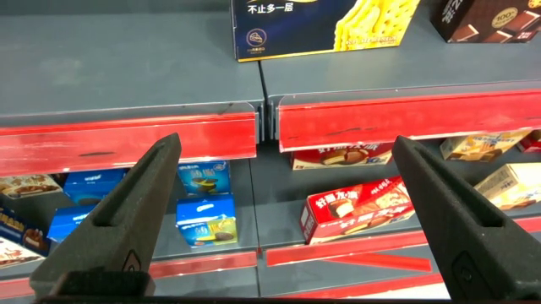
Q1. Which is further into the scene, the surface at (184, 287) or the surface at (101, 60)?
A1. The surface at (184, 287).

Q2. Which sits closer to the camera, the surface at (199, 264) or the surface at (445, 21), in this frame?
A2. The surface at (445, 21).

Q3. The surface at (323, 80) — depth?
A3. 0.227 m.

